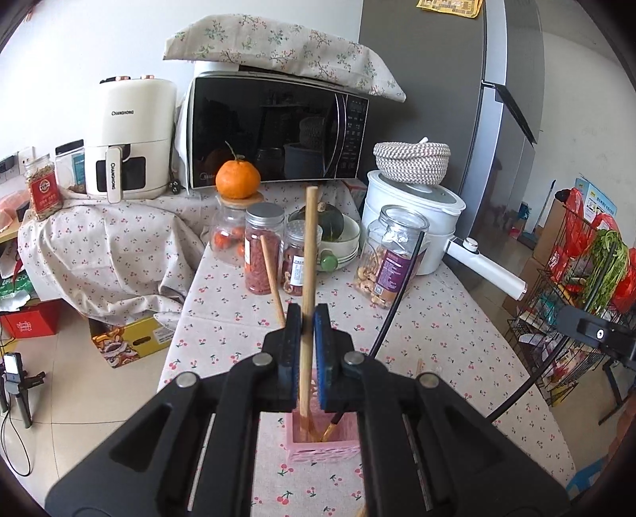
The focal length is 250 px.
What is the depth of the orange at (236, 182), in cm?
43.9
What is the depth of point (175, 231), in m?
0.484
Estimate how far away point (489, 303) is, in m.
0.921
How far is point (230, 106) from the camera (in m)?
0.418
